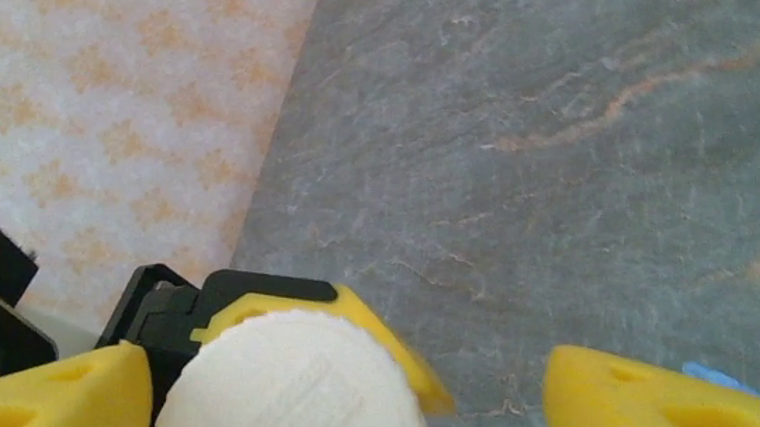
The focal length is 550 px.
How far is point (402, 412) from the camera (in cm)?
7.9
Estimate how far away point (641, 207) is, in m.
0.281
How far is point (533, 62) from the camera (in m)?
0.369
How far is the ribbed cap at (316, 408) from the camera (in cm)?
8.4
